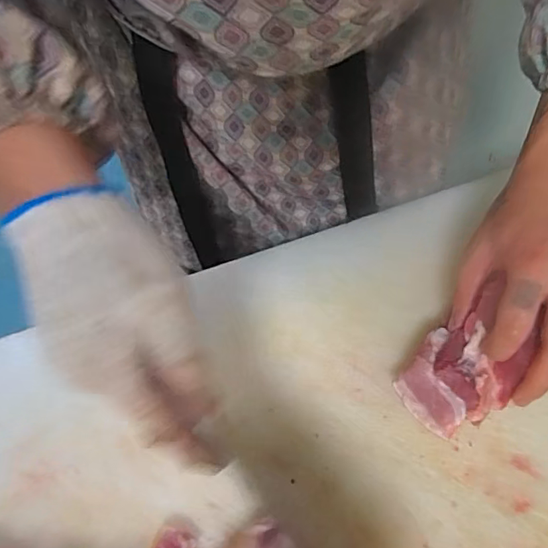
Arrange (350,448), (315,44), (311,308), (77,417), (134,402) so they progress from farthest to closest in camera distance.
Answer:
(311,308) > (77,417) > (350,448) > (315,44) > (134,402)

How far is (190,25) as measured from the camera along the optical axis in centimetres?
27.5

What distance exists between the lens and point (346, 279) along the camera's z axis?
45.3cm

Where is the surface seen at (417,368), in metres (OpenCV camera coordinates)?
(0.104, 0.069, 0.325)

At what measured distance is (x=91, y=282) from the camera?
265mm

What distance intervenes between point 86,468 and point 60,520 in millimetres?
38

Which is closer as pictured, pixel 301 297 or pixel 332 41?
pixel 332 41

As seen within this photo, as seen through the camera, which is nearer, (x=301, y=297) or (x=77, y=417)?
(x=77, y=417)

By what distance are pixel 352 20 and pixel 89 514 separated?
344mm

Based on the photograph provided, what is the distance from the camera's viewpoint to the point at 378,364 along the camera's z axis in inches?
14.54

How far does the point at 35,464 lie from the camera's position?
14.48 inches

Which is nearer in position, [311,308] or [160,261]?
[160,261]

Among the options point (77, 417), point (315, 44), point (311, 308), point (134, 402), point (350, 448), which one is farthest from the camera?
point (311, 308)

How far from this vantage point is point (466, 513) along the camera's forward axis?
28.1 cm

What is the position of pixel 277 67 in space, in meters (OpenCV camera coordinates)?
(0.007, -0.113, 0.307)

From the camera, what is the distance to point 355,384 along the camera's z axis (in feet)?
1.184

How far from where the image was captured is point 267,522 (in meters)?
0.288

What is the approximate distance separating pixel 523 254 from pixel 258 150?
0.887 ft

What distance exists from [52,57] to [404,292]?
288 millimetres

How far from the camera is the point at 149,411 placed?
0.262m

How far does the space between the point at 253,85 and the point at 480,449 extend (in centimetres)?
36.3

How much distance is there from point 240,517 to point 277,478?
0.036 metres

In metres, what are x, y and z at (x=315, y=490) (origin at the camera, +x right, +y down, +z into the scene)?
(0.029, 0.152, 0.313)
